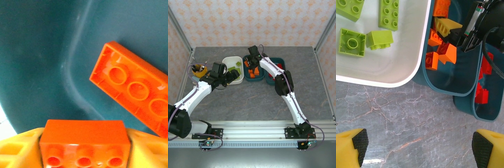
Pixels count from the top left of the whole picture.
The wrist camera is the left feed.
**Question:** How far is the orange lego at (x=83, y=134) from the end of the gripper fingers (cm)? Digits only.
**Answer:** 2

